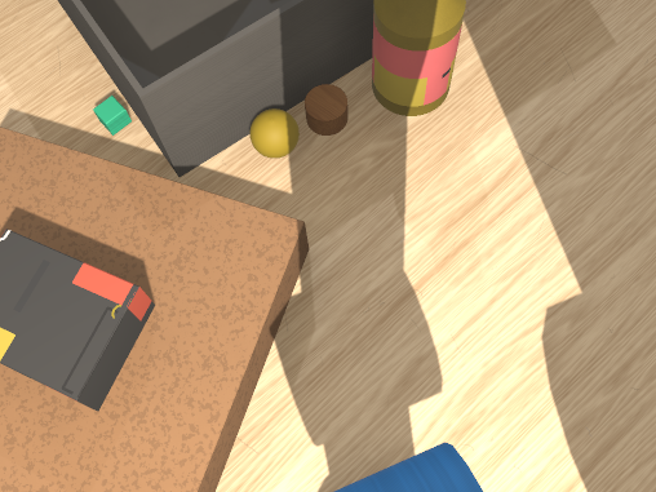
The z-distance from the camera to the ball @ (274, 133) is 564 millimeters.
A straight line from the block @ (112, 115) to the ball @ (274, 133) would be 143 millimeters long.
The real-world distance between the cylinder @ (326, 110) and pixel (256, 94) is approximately 58 millimeters.
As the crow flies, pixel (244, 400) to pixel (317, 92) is 251 millimeters.
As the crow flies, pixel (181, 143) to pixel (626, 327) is 351 millimeters.
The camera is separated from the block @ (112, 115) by 595 millimeters.
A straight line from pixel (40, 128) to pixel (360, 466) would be 385 millimeters long.
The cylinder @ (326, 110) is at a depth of 584 millimeters.
